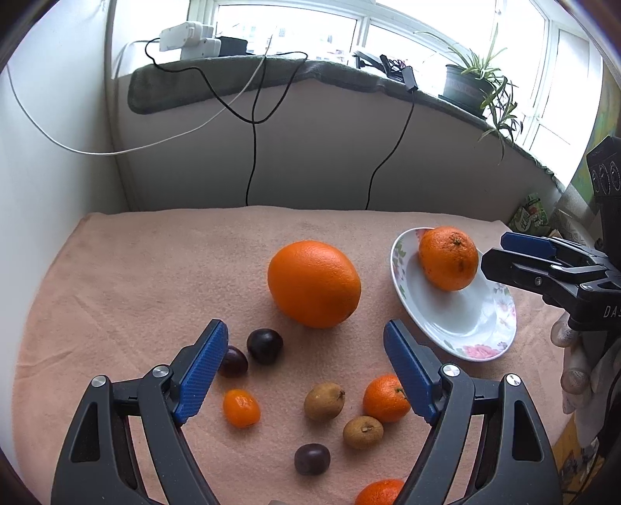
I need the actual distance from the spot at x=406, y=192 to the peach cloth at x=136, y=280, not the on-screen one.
Just about 0.525 m.
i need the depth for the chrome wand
The camera can't see the chrome wand from here.
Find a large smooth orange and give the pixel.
x=314, y=284
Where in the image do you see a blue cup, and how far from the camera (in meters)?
I don't see a blue cup.
